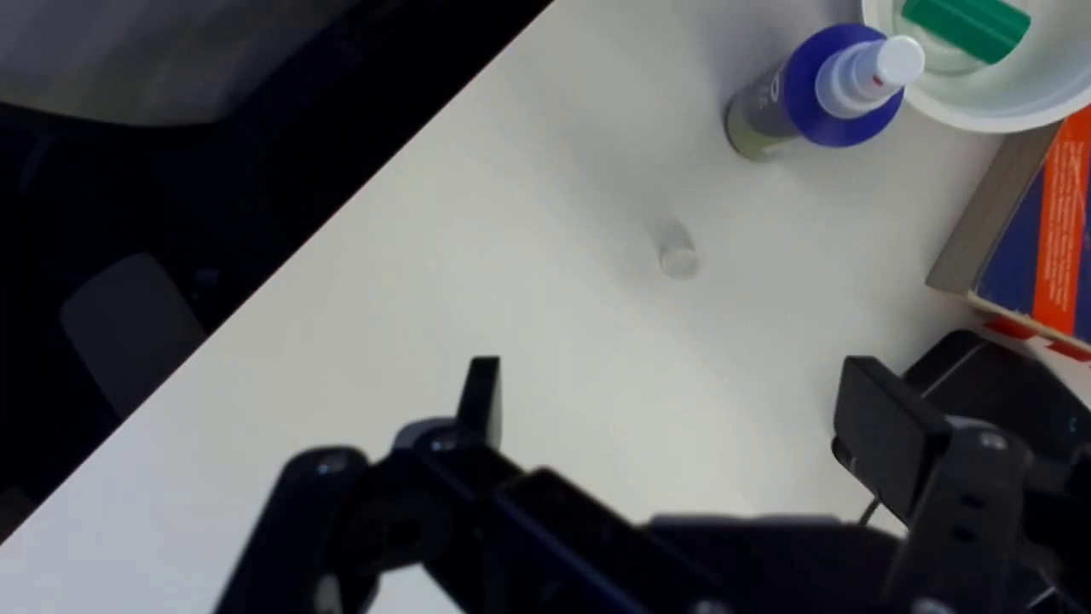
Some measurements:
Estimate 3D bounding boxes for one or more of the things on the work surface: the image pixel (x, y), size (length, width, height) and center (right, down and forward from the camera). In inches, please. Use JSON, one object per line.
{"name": "blue spray bottle", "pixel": [845, 84], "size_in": [1.9, 1.7, 7.5], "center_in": [5.0, -4.0, 12.4]}

